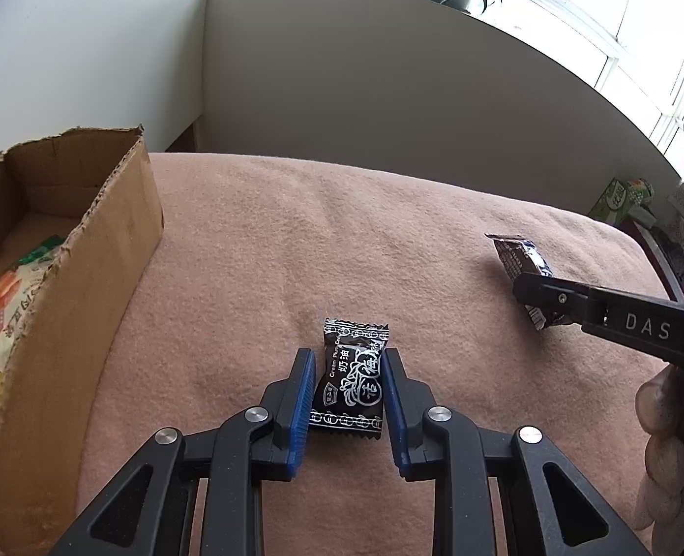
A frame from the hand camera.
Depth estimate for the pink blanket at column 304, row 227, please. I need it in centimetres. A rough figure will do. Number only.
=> 18
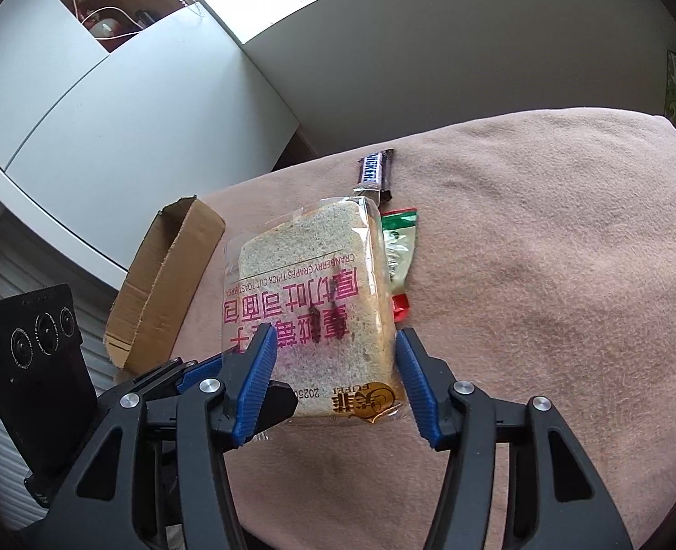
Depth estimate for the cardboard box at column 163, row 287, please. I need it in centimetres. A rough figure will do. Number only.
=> 30
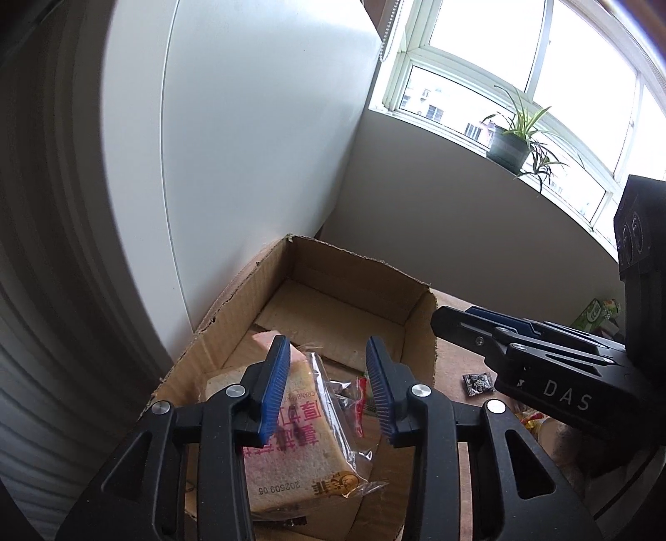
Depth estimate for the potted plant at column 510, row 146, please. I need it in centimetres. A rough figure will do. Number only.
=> 55
